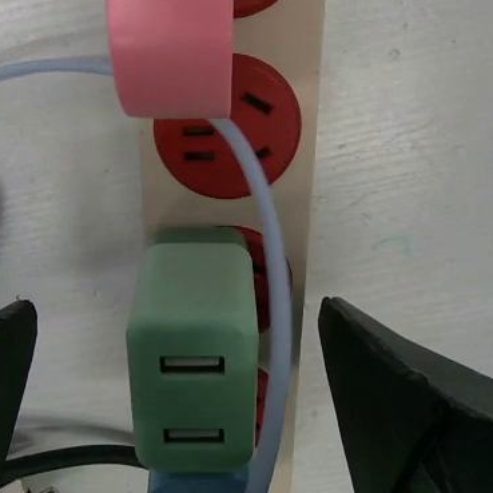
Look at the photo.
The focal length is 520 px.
**What gripper opening do I need for the green adapter in inches?**
1.0

**how long is the green adapter
Use inches.**
2.3

